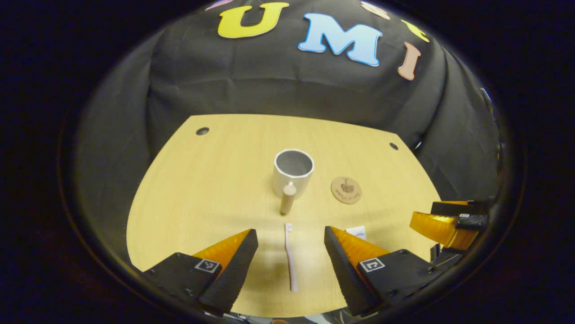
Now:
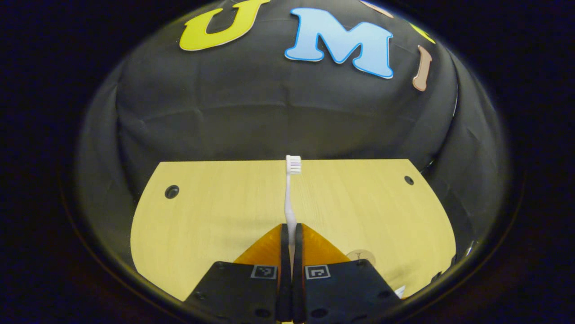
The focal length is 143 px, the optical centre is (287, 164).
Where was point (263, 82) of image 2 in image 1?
[281, 63]
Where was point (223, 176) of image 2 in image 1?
[244, 123]
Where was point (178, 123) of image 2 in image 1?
[211, 88]
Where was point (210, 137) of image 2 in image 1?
[236, 100]
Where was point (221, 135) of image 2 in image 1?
[245, 98]
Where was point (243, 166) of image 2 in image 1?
[260, 119]
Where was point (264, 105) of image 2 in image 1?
[281, 79]
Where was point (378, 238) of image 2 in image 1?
[356, 173]
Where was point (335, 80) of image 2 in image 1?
[332, 65]
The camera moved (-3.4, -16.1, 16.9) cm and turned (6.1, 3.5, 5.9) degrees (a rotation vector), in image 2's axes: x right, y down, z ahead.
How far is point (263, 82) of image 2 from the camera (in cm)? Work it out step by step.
In image 1: (281, 63)
Lens distortion: too large to triangulate
Depth by eye ≈ 38.5 cm
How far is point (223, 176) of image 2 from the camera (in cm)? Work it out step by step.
In image 1: (244, 123)
Lens distortion: too large to triangulate
Depth by eye ≈ 42.6 cm
